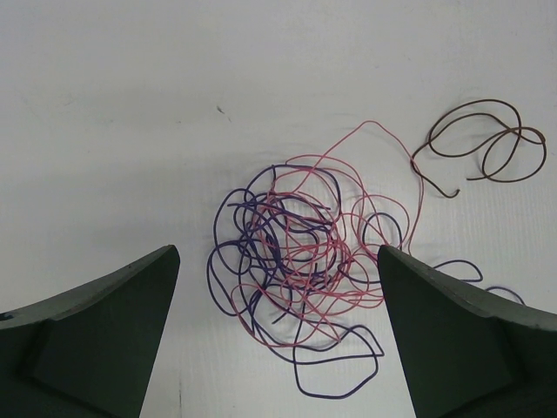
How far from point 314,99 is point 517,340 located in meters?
0.251

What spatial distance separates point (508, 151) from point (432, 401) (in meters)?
0.279

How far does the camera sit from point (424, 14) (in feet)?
0.932

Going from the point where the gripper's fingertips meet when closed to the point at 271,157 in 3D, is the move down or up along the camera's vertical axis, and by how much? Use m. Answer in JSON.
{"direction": "up", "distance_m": 0.069}

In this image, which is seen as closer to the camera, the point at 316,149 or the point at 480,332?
the point at 480,332

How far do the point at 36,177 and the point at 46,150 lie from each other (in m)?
0.022

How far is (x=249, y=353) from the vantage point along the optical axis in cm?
27.9

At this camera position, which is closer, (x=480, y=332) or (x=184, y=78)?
(x=480, y=332)

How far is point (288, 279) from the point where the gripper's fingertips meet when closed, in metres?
0.134

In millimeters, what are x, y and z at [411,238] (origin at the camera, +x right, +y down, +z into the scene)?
(123, 14, 286)

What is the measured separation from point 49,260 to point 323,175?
0.225 m

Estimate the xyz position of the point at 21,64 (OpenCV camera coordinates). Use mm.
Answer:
(-187, -123, 266)

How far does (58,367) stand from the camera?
7.3cm

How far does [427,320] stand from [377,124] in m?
0.219

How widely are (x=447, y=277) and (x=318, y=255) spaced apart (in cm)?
17.8

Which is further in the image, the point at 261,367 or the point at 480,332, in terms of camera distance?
the point at 261,367

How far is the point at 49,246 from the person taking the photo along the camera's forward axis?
0.268m

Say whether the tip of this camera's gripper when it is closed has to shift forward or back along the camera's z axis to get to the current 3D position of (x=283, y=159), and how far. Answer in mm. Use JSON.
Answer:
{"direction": "forward", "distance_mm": 129}

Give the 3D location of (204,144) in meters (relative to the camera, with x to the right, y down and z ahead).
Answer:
(-0.049, -0.061, 0.274)

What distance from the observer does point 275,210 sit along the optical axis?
276mm

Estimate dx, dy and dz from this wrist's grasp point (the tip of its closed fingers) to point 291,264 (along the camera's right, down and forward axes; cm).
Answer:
(2.2, 1.8, 13.0)

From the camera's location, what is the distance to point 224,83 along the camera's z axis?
275 millimetres

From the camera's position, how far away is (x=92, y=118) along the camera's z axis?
0.269 m

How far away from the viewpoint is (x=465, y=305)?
8.2 centimetres

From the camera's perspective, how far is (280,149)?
0.278 metres
